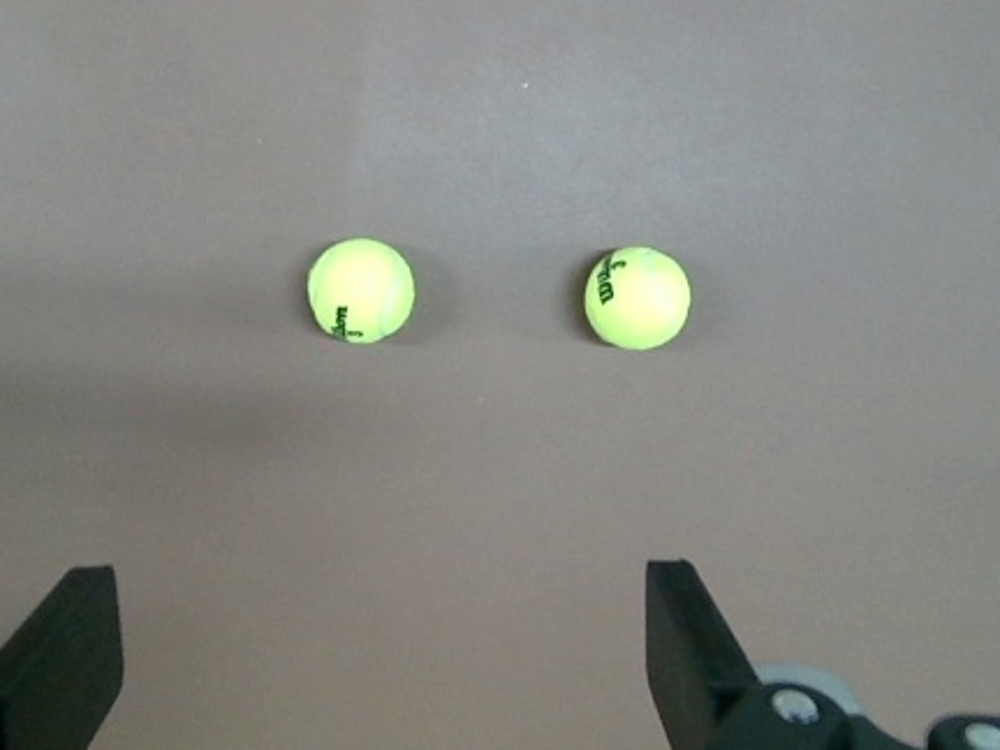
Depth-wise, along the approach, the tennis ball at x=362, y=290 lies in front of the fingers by 39.0 cm.
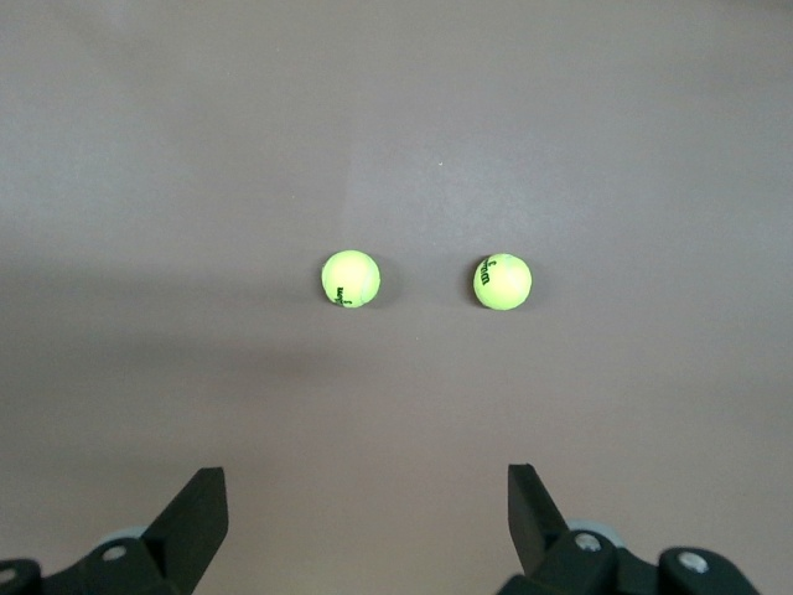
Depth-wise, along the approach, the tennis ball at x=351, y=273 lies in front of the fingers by 38.2 cm.
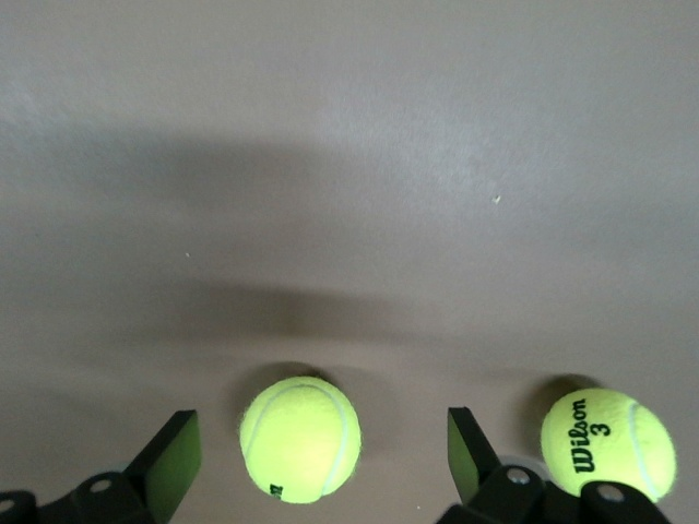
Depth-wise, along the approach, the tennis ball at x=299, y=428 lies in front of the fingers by 4.8 cm.
